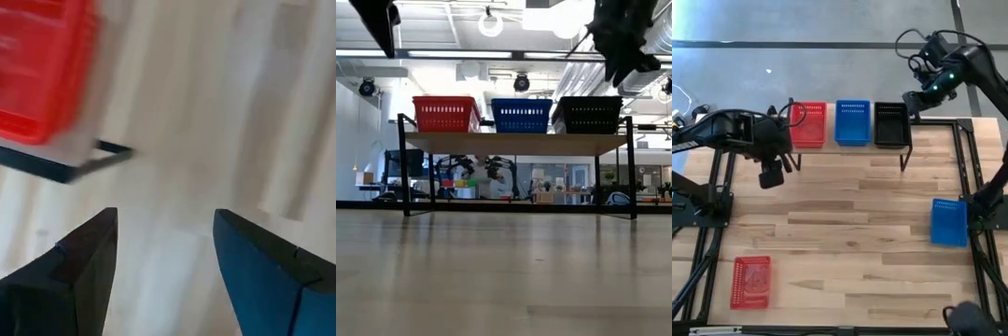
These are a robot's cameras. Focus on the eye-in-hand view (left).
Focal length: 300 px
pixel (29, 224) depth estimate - 15.1 inches
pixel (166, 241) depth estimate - 14.4 inches
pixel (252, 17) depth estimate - 13.9 inches
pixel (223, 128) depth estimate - 14.1 inches
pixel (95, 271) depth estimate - 2.8 inches
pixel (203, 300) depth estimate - 14.2 inches
